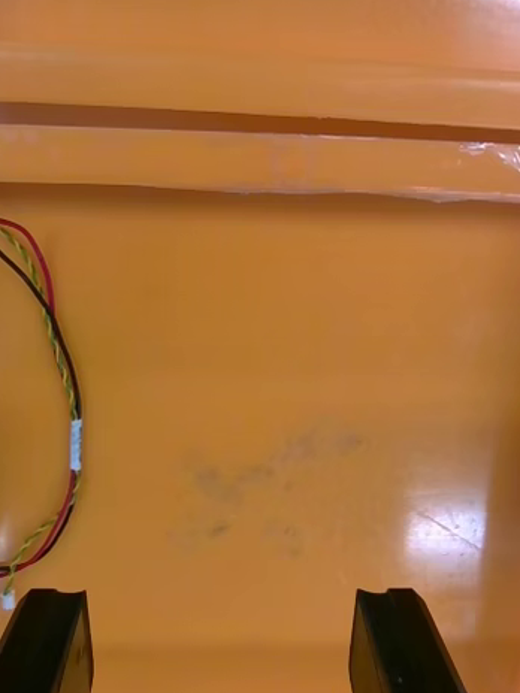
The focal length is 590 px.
**What's the depth of the spot at (483, 636) in this frame?
[A] 1182 millimeters
[B] 490 millimeters
[C] 315 millimeters
[D] 761 millimeters**
[C] 315 millimeters

**How far is the spot at (241, 184) from the spot at (88, 263)?
[A] 57 millimeters
[B] 92 millimeters**
[B] 92 millimeters

**the depth at the spot at (241, 184)?
[A] 24 millimeters
[B] 45 millimeters
[C] 85 millimeters
[D] 161 millimeters**
[D] 161 millimeters

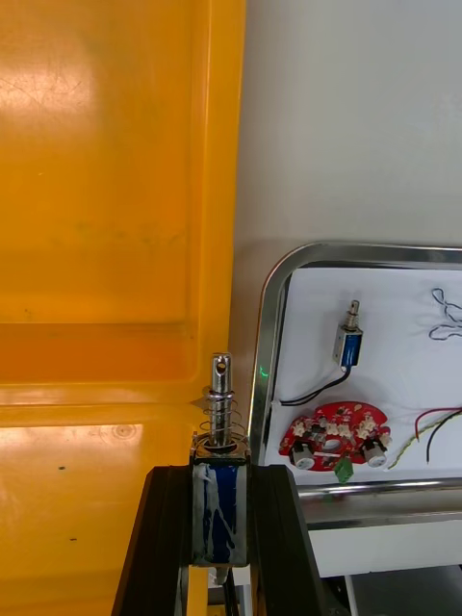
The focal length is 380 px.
**What's the depth of the spot at (365, 436) in this frame?
[A] 630 millimeters
[B] 152 millimeters
[C] 310 millimeters
[D] 75 millimeters**
[C] 310 millimeters

**How far is the spot at (53, 186) from the spot at (397, 231)?
[A] 232 millimeters
[B] 496 millimeters**
[A] 232 millimeters

**the depth at the spot at (118, 80)?
[A] 679 millimeters
[B] 462 millimeters
[C] 314 millimeters
[D] 213 millimeters**
[D] 213 millimeters

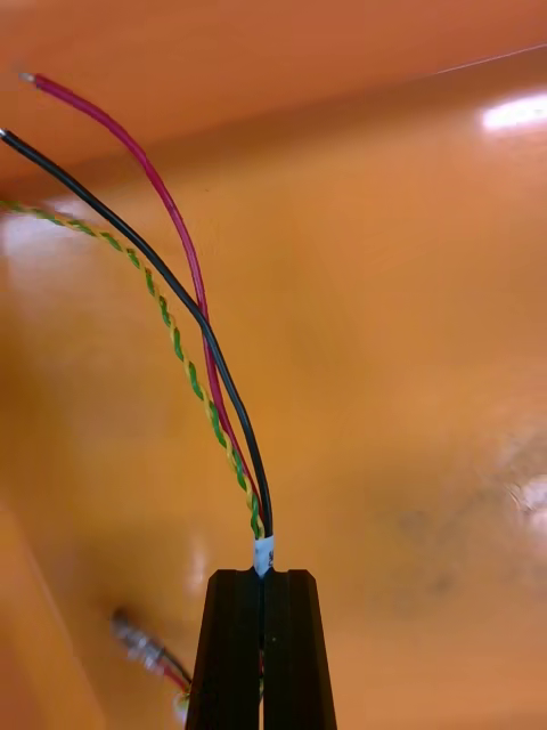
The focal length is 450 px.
**What's the depth of the spot at (86, 559) in this frame?
[A] 157 millimeters
[B] 110 millimeters
[C] 76 millimeters
[D] 53 millimeters**
[A] 157 millimeters

**How far is the spot at (112, 212) from the spot at (471, 307)?
[A] 34 millimeters
[B] 105 millimeters
[C] 60 millimeters
[D] 184 millimeters**
[B] 105 millimeters

**the depth at the spot at (320, 501)?
[A] 79 millimeters
[B] 148 millimeters**
[B] 148 millimeters

